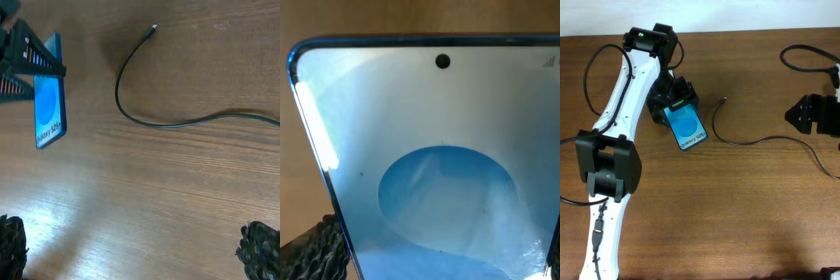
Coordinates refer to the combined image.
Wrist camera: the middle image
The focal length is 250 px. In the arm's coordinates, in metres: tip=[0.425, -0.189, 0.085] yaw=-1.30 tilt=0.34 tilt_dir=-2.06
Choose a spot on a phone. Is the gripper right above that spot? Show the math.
Phone: at (448, 156)
Where the gripper would land: (452, 229)
Error right in the picture ~ -0.002 m
Error up in the picture ~ 0.038 m
Picture right, in the arm's axes = (cos(yaw), sin(yaw)) = (cos(-1.30), sin(-1.30)) = (0.267, -0.964)
Picture up, in the arm's axes = (-sin(yaw), cos(yaw)) = (0.964, 0.267)
Move = error right * picture right + error up * picture up = -0.002 * (0.267, -0.964) + 0.038 * (0.964, 0.267) = (0.036, 0.012) m
Target = tip + move = (0.425, -0.189) + (0.036, 0.012) = (0.461, -0.177) m
Distance to move = sqrt(0.036**2 + 0.012**2) = 0.038 m
Lined up (within 0.02 m)? 0.038 >= 0.02, so no
